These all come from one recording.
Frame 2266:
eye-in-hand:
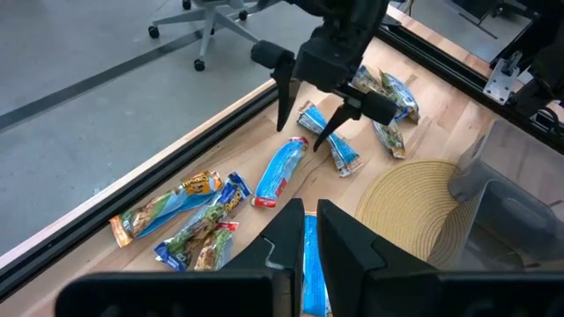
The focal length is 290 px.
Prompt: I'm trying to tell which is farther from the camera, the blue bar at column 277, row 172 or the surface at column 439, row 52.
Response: surface at column 439, row 52

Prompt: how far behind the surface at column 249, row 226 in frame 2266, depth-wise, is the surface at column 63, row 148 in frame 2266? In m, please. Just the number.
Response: 0.885

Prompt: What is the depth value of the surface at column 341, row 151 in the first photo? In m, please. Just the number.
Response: 0.429

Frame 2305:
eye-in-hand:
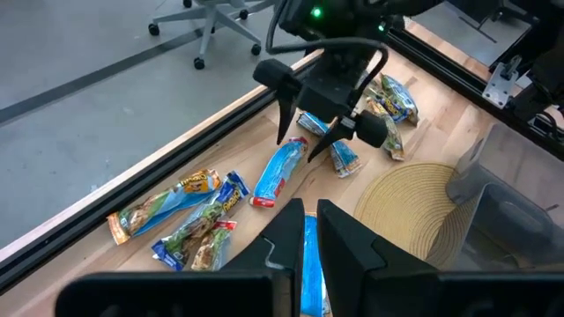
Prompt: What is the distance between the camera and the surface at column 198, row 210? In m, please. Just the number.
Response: 0.341

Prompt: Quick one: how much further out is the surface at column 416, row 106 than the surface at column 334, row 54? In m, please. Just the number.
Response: 0.241

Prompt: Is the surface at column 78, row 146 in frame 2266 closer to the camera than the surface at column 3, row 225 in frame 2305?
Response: No

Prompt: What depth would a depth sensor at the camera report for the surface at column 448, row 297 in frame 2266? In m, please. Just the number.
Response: 0.035

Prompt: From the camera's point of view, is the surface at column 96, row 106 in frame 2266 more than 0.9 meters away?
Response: Yes

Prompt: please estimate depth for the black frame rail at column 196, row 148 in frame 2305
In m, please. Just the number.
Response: 0.386

